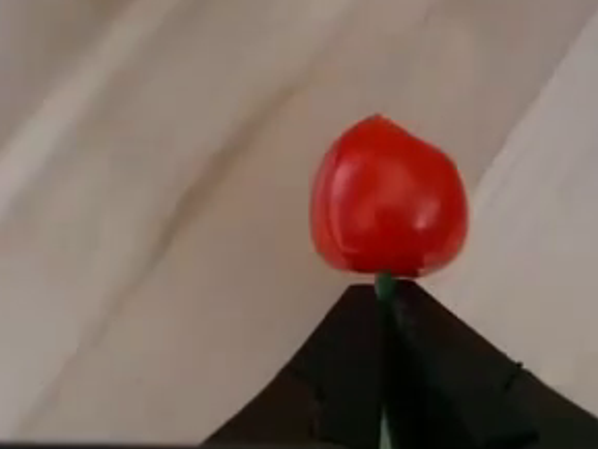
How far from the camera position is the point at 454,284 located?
136 mm

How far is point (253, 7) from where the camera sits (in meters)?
0.157

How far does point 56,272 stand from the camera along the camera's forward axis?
14.4cm

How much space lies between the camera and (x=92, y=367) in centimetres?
13.8

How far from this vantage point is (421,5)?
0.153m

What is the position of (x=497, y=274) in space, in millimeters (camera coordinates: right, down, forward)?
(40, 10, 136)

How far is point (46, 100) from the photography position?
0.155m

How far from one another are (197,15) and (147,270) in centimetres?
6.1

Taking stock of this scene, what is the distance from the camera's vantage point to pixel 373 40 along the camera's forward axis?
152 millimetres

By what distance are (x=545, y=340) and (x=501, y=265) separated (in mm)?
17

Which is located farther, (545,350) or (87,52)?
(87,52)

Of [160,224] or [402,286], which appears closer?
[402,286]

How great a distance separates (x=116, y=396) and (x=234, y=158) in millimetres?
55

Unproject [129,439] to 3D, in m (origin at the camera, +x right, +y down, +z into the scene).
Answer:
(-0.033, 0.042, 0.134)

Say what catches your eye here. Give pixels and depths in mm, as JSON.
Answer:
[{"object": "small red tomato", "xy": [387, 197], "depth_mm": 97}]

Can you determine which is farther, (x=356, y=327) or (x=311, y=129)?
(x=311, y=129)

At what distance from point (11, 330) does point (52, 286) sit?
12 mm

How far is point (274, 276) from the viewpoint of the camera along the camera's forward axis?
14.0cm
